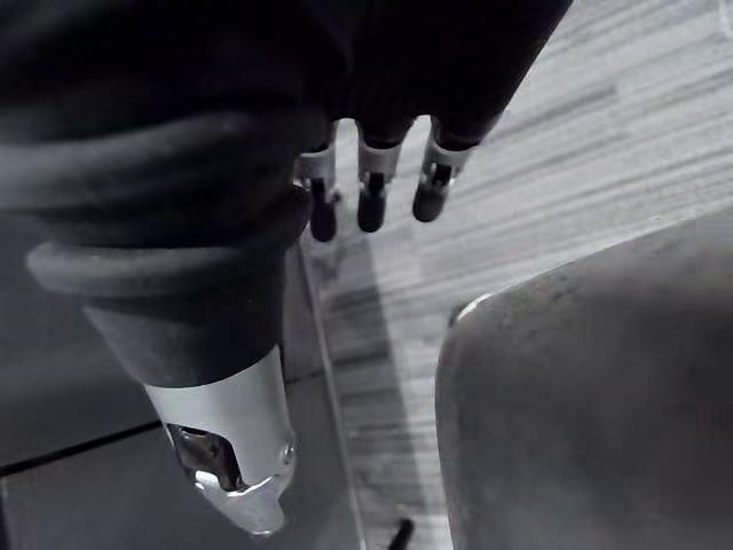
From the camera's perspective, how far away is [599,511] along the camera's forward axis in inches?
3.64

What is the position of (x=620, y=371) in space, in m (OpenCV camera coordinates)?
(0.074, 0.023, 0.097)

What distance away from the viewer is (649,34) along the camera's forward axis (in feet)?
1.58

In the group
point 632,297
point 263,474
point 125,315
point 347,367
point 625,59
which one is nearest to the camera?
point 125,315

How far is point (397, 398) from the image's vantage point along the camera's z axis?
2.135 ft

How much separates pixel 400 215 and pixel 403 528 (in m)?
0.57

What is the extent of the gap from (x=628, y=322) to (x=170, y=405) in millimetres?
117

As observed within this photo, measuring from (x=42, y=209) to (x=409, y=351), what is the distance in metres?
0.63

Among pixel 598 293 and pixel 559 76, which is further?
pixel 559 76

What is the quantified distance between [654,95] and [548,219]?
211 mm

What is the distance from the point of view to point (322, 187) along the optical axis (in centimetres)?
15.5

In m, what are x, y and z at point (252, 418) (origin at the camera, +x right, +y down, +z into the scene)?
(-0.019, 0.024, 0.065)

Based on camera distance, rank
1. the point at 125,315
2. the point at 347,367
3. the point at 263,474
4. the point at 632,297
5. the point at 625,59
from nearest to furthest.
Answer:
the point at 125,315 < the point at 263,474 < the point at 632,297 < the point at 625,59 < the point at 347,367

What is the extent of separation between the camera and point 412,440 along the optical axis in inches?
25.06

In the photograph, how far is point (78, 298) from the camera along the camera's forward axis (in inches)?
1.96

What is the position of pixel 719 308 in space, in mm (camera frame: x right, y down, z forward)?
(94, 5, 87)

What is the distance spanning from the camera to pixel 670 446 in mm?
87

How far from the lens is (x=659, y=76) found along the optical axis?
18.73 inches

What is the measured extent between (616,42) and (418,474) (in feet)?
2.49

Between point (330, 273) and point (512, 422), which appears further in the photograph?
point (330, 273)

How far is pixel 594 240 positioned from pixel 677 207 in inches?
4.03

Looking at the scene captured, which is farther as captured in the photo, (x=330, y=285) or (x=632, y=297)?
(x=330, y=285)

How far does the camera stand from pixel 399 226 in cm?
65.7
